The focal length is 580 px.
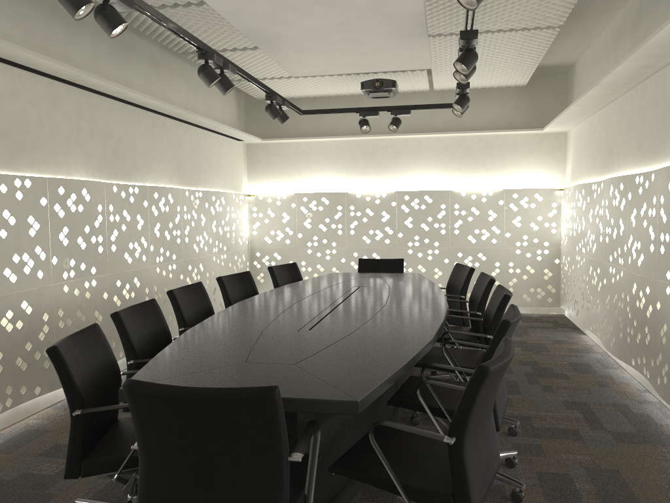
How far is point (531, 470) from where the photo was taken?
263 cm

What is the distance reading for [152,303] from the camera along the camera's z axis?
2.90 metres

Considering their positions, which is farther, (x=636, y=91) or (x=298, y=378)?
(x=636, y=91)

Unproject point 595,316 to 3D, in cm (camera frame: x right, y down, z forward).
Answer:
(220, 54, 490)

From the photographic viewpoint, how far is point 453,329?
387 cm

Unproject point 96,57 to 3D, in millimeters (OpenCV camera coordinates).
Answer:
(-1676, -1359, 4077)

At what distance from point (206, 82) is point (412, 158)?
3872 millimetres

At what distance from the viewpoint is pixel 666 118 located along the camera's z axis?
346cm

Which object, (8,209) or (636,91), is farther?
(636,91)

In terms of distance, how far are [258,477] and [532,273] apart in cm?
549

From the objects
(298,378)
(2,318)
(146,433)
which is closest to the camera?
(146,433)

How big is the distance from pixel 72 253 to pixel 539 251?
4868 mm

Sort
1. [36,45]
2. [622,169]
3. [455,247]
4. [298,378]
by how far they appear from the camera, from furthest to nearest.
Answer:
[455,247]
[622,169]
[36,45]
[298,378]

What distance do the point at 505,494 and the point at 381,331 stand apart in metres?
0.84

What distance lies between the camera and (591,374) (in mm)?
4131

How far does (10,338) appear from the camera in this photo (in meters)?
3.19

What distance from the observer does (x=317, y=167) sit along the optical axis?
22.8 feet

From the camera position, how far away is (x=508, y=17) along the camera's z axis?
3966 millimetres

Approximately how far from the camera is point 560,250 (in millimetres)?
6347

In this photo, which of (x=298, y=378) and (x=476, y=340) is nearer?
(x=298, y=378)

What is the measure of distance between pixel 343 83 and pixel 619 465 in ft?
14.5

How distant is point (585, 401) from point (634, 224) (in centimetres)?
134

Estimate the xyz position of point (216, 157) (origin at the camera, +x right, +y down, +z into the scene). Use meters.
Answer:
(-1.26, -1.00, 6.20)
